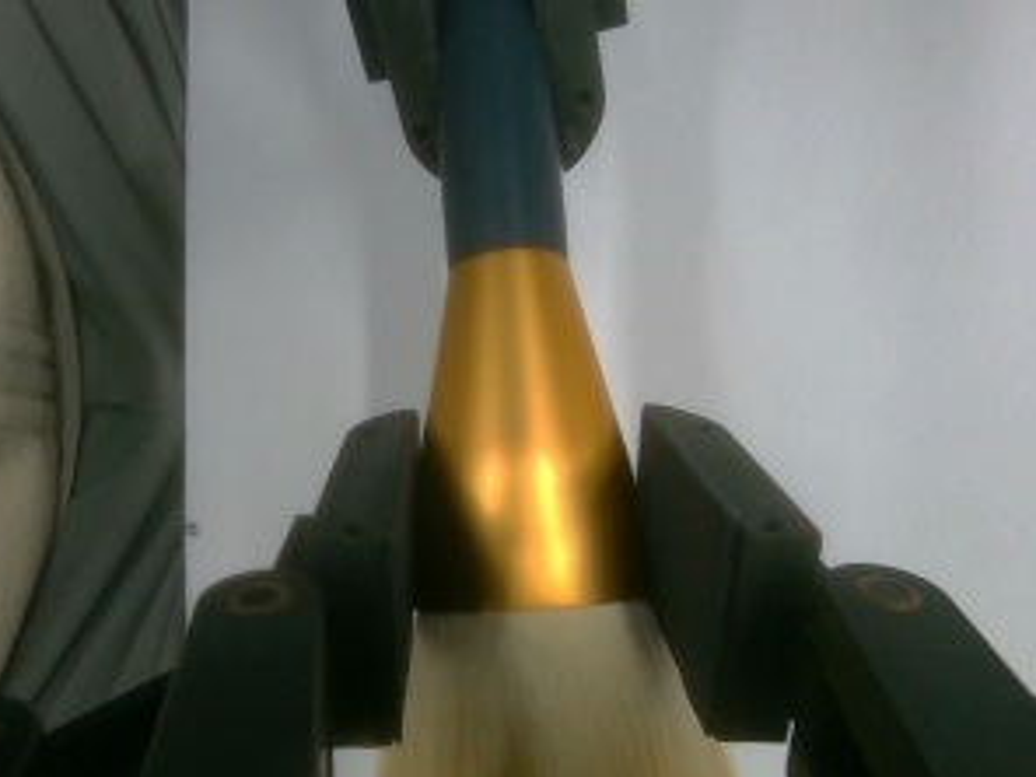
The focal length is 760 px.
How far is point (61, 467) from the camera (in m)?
0.270
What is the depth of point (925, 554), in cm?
17.4
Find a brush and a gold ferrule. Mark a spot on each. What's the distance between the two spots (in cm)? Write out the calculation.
Brush: at (558, 747), depth ≈ 7.7 cm
Gold ferrule: at (526, 509), depth ≈ 8.1 cm
Offset across the image ≈ 2.4 cm
Depth offset = 8.1 − 7.7 = 0.4 cm
Total distance = √(offset across the image² + depth offset²) = √(2.4² + 0.4²) = 2.4 cm
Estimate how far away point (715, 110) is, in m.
0.173
